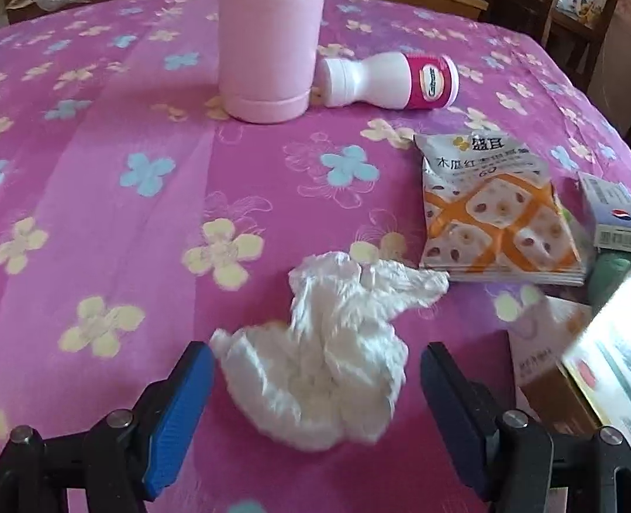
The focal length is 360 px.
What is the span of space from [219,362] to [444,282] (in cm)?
9.9

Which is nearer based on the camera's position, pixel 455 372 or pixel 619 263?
pixel 455 372

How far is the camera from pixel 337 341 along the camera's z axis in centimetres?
12.8

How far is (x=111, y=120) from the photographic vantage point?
23.1 centimetres

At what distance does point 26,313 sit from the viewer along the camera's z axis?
0.139 m

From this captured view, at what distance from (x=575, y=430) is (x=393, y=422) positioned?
76 mm

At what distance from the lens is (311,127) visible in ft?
0.809

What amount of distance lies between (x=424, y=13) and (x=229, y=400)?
66.7cm

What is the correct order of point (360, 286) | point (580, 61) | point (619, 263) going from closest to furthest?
point (360, 286) → point (619, 263) → point (580, 61)

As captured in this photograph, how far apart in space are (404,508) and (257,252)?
5.46 inches

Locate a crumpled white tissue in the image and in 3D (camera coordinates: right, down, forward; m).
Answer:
(327, 356), at (0.004, 0.036, 0.126)

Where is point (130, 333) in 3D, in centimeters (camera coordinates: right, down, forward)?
(-8.4, 3.5, 14.5)

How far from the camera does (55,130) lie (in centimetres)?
22.1

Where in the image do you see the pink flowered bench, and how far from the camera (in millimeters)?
[52, 181], 190 millimeters

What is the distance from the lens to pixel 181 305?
0.517 ft

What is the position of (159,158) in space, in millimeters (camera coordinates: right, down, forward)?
(-101, -63, 211)

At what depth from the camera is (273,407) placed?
121 mm

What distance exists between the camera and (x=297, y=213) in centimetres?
19.8

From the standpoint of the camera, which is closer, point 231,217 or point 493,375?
point 493,375
